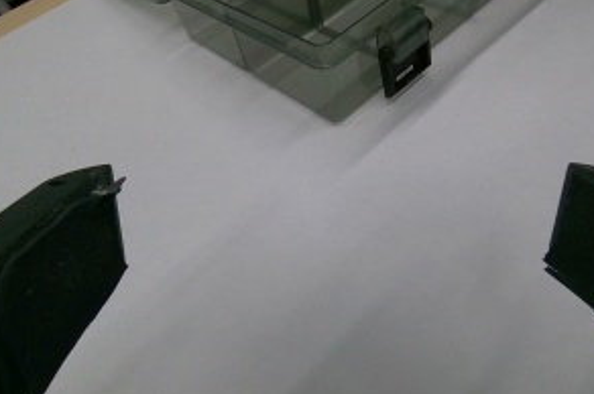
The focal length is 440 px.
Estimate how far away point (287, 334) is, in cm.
13.8
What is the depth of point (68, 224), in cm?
7.4
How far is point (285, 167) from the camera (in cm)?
18.2
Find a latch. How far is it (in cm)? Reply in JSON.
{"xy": [401, 37], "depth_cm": 17.3}
